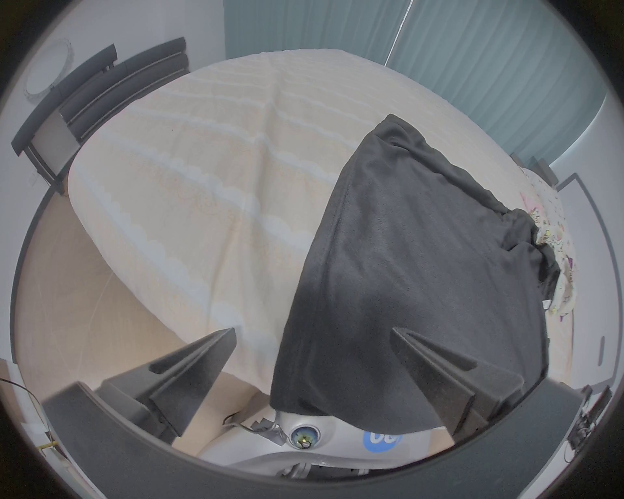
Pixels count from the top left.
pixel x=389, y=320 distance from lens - 4.5 inches
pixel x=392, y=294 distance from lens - 4.8 inches
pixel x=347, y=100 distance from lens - 9.5 inches
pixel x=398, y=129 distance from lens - 8.0 inches
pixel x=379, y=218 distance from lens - 5.7 inches
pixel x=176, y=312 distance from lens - 3.9 inches
